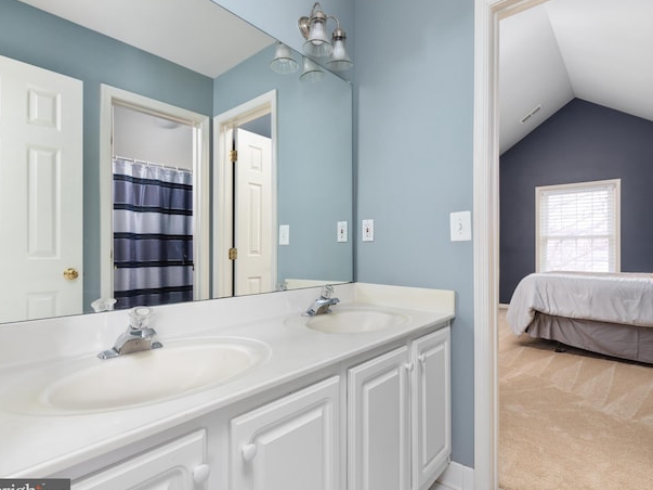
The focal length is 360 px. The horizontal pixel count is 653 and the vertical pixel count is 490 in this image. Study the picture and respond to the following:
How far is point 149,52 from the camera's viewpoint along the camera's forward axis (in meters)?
1.16

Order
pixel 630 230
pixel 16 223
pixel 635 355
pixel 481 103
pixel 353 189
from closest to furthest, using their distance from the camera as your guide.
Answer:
pixel 16 223 < pixel 481 103 < pixel 353 189 < pixel 635 355 < pixel 630 230

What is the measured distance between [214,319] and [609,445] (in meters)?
2.15

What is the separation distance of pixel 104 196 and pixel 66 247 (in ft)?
0.57

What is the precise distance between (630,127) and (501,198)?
1.94m

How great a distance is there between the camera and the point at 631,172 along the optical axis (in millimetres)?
5054

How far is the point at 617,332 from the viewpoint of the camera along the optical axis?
318cm

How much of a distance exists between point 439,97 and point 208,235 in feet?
3.84

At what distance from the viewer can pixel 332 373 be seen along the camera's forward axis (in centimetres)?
99

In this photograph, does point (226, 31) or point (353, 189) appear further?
point (353, 189)

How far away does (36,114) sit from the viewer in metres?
0.94

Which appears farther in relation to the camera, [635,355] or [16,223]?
[635,355]

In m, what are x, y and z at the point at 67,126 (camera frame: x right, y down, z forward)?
(-0.71, -0.33, 1.00)

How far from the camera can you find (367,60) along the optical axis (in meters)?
1.89

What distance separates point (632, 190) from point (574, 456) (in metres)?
4.85

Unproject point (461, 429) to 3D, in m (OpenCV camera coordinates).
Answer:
(0.59, 0.80, 1.56)

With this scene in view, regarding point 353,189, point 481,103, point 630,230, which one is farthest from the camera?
point 630,230

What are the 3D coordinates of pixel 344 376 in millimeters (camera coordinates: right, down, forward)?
(53, 375, 1026)

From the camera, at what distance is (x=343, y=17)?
1.87 metres

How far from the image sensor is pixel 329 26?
1803mm

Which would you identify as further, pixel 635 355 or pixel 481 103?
pixel 635 355

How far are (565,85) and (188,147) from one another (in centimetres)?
569

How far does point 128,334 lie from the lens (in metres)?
0.97
